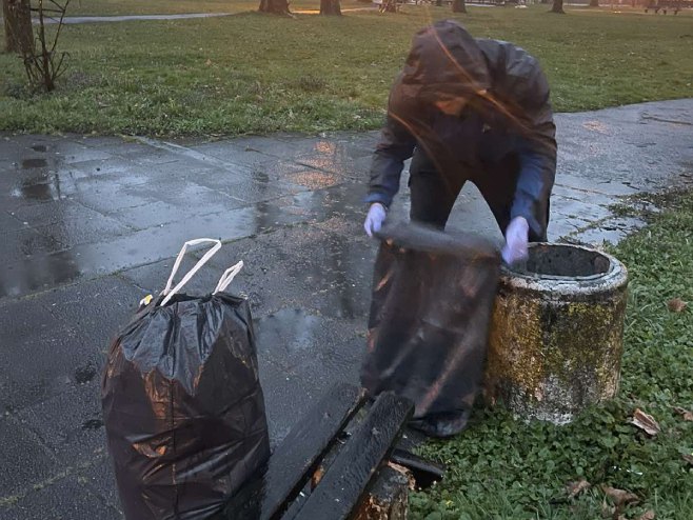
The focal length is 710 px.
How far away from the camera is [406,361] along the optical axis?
3115mm

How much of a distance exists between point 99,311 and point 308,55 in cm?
1386

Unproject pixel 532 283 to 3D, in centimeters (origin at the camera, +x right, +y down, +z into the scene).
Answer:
(76, 10, 290)

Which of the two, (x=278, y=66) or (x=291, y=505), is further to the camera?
(x=278, y=66)

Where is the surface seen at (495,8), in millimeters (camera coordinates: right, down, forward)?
(9955, -16779, 47562)

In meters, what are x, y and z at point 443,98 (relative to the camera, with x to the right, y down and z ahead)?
(0.37, -0.61, 2.68)

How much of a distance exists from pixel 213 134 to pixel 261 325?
5.15m

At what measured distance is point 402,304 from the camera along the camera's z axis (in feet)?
10.00

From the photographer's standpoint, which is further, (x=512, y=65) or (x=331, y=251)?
(x=331, y=251)

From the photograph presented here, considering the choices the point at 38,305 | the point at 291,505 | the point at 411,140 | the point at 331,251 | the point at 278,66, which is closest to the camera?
the point at 291,505

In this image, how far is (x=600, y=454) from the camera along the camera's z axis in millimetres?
2855

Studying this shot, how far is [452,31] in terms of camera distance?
2.61 metres

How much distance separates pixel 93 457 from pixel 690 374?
2.78 m

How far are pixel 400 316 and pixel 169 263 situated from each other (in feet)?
7.38

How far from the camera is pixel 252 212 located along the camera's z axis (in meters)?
5.92

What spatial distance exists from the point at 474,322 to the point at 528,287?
26 centimetres

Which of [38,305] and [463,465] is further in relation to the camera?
[38,305]

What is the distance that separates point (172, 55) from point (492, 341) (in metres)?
13.3

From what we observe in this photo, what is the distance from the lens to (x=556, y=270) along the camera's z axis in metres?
3.33

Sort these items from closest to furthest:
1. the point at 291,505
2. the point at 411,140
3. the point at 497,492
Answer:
1. the point at 291,505
2. the point at 497,492
3. the point at 411,140

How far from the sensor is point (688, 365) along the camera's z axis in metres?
3.52

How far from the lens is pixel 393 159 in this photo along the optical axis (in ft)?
10.7

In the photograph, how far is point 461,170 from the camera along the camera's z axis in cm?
331
